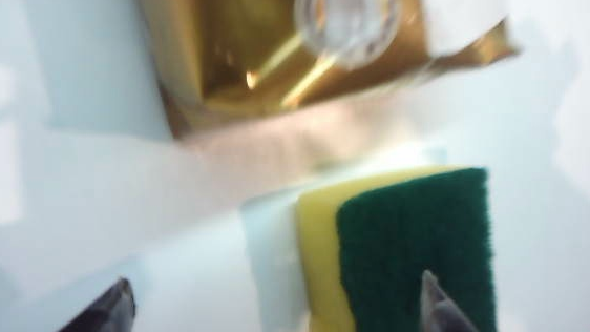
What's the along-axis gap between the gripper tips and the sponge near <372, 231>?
The sponge near <372, 231>: 48 millimetres.
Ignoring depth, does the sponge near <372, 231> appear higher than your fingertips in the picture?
Yes.
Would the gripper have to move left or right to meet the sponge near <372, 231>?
The sponge near <372, 231>? right.
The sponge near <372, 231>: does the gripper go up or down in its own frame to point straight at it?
Move the gripper down.
